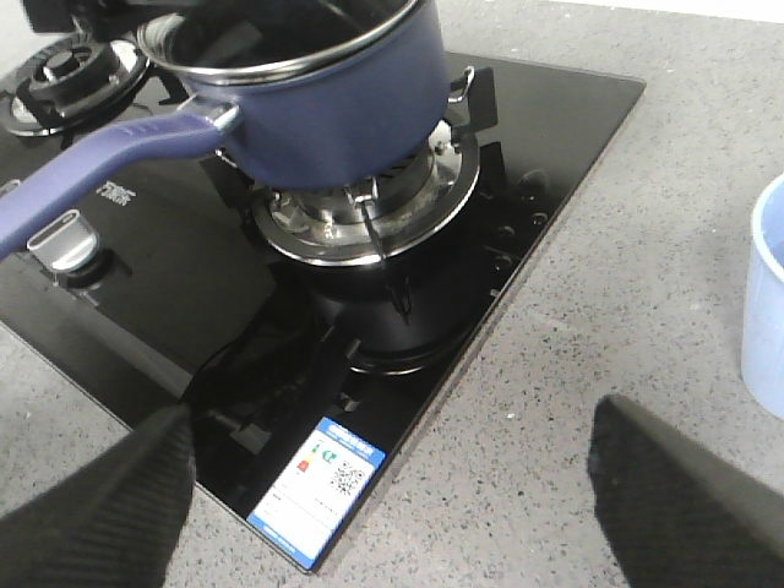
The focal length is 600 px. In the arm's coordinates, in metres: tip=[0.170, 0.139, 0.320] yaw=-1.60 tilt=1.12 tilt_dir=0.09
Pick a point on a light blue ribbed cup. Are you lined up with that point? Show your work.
Light blue ribbed cup: at (763, 319)
Where the gripper would land if it went straight down: below the image
Offset right in the image ~ 0.123 m
Offset up in the image ~ 0.096 m
Image right, in the arm's axes = (cos(yaw), sin(yaw)) = (cos(-1.60), sin(-1.60)) = (-0.029, -1.000)
Image up, in the arm's axes = (-sin(yaw), cos(yaw)) = (1.000, -0.029)
Move = offset right * image right + offset up * image up = 0.123 * (-0.029, -1.000) + 0.096 * (1.000, -0.029) = (0.092, -0.126) m
Goal = tip + move = (0.170, 0.139) + (0.092, -0.126) = (0.262, 0.013) m
Distance to move = sqrt(0.092**2 + (-0.126)**2) = 0.156 m
Lined up (within 0.02 m)? 0.156 >= 0.02, so no
